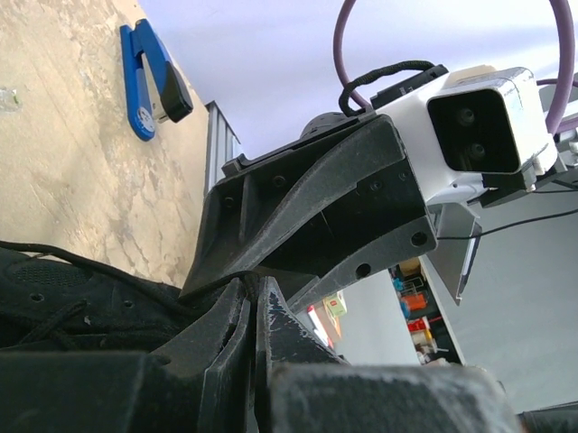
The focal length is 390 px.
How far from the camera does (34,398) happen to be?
0.099ft

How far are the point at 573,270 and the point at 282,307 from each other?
3.052 meters

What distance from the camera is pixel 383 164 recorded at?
182mm

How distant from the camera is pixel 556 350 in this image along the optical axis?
240.0cm

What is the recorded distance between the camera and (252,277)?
140 millimetres

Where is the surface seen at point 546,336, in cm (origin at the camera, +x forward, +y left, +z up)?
(243.9, -160.6, -74.6)

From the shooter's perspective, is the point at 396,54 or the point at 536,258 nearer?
the point at 396,54

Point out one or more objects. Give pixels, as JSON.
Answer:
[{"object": "thin black lace", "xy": [23, 245]}]

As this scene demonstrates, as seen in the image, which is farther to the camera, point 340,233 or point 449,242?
point 449,242

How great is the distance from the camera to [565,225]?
8.629 feet

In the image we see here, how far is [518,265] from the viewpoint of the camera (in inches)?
102.85

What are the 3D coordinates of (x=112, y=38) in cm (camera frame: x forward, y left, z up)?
(42.0, 19.4, 19.6)

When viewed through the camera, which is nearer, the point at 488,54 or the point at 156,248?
the point at 156,248

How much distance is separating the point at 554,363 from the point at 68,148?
2.908 m

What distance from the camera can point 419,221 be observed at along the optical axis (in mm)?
195

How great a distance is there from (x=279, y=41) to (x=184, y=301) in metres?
0.552

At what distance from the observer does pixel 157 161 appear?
422 millimetres

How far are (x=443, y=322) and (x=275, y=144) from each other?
8.048ft
